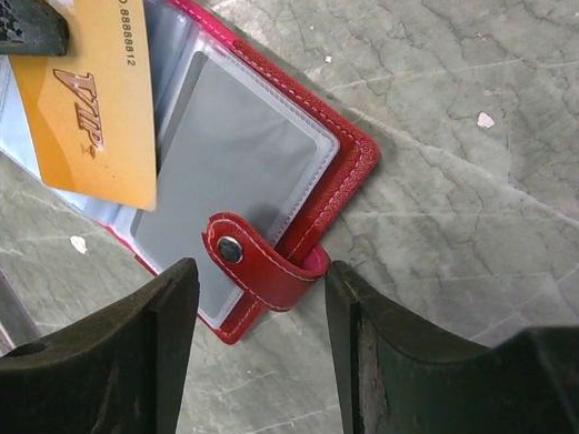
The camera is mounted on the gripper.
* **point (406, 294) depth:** 5.7 in
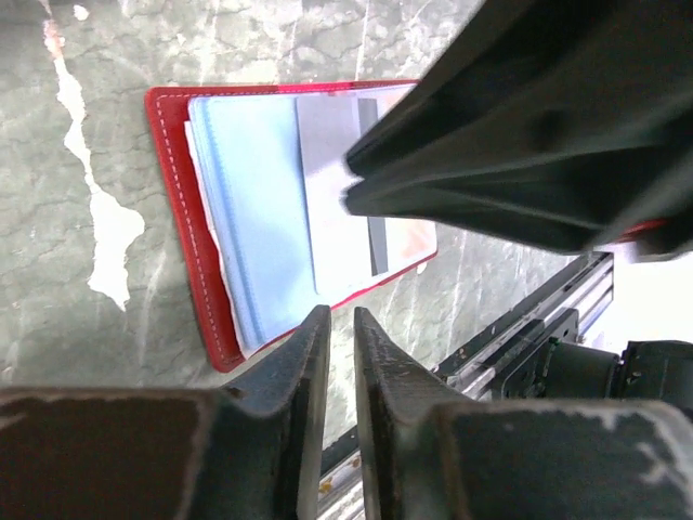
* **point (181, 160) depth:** 5.7 in
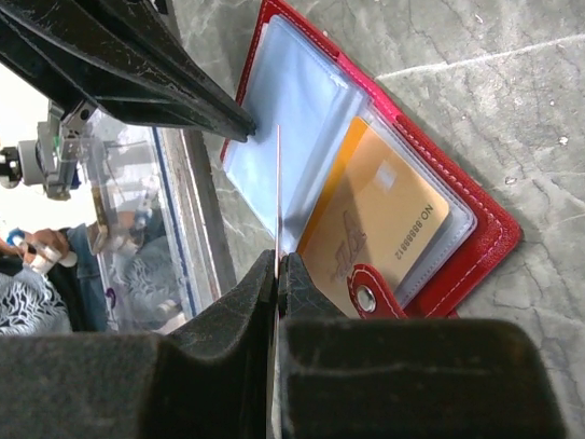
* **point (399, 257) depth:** 5.9 in
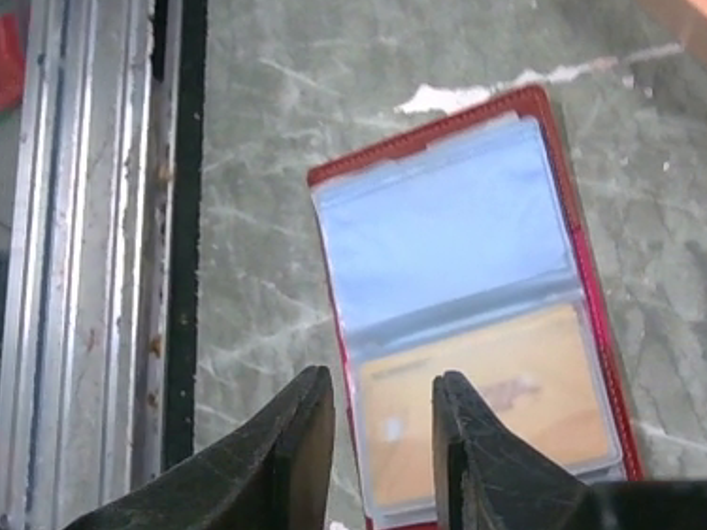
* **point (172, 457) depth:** 13.6 in
